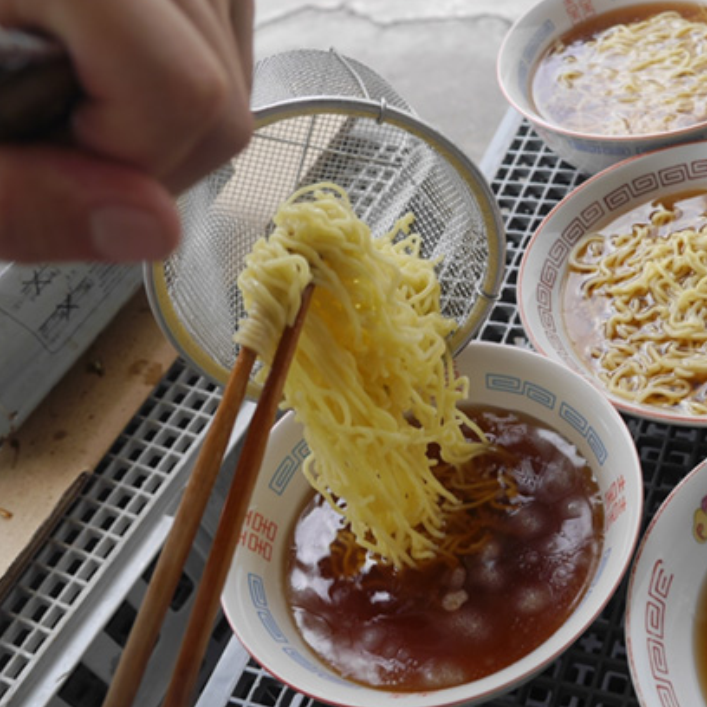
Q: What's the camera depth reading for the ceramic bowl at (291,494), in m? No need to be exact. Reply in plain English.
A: In camera coordinates, the ceramic bowl at (291,494) has a depth of 0.61 metres.
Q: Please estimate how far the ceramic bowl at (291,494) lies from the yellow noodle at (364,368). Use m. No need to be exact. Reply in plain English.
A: Between the ceramic bowl at (291,494) and the yellow noodle at (364,368), the distance is 0.08 metres.
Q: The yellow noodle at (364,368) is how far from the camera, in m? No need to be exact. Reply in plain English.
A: The yellow noodle at (364,368) sits 0.57 metres from the camera.
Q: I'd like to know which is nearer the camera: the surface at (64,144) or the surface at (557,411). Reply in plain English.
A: Between the surface at (64,144) and the surface at (557,411), the lens is nearest to the surface at (64,144).
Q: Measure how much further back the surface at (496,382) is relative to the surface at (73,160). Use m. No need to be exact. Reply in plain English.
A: The surface at (496,382) is more remote from the camera than the surface at (73,160) by 0.28 metres.
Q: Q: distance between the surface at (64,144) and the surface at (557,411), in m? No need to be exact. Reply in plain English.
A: The surface at (557,411) lies at a distance from the surface at (64,144) of about 0.31 metres.
